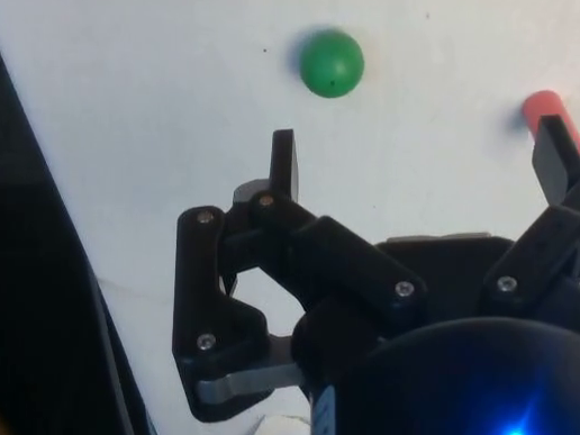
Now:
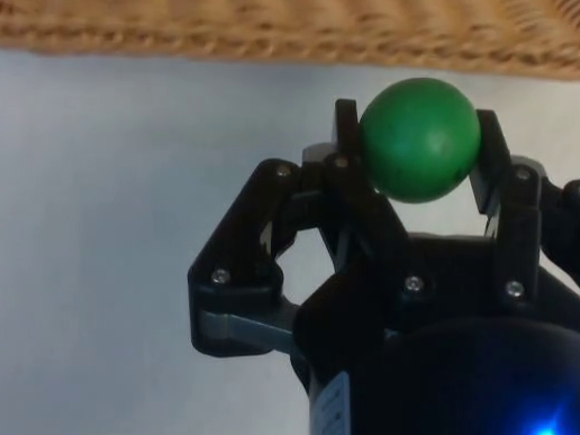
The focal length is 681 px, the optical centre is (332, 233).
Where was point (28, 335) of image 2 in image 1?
[103, 78]
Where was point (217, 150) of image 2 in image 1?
out of view
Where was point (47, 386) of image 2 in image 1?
[122, 123]
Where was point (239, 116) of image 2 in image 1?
out of view
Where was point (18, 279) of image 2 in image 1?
[91, 27]
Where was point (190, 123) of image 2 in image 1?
out of view
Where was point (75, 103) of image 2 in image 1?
out of view
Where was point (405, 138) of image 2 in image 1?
out of view
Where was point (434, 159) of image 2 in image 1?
out of view
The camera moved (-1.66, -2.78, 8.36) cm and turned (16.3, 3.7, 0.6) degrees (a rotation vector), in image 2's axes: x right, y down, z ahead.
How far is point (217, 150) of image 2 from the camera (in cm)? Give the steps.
Same point in image 1: out of view, so can't triangulate
Depth by eye ≈ 36.0 cm
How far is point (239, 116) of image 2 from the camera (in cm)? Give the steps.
Same point in image 1: out of view, so can't triangulate
Depth by eye ≈ 35.2 cm
